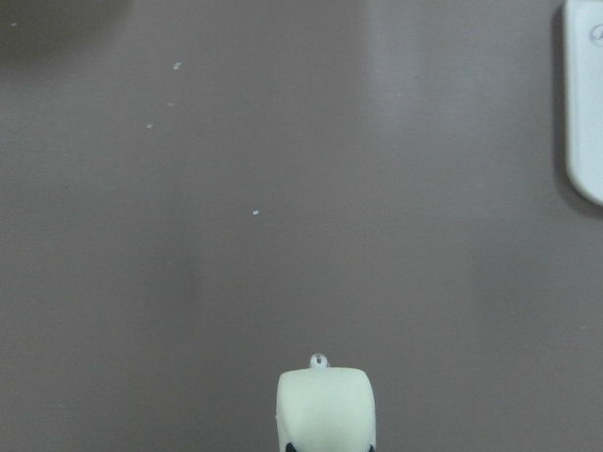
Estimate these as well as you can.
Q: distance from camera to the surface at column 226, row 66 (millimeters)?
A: 383
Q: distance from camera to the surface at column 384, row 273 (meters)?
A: 0.343
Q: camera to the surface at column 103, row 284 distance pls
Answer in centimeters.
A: 32.7
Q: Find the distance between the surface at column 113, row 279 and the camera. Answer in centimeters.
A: 32.9
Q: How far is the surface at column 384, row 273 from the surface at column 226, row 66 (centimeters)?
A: 21.5
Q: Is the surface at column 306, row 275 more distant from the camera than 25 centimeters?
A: Yes.
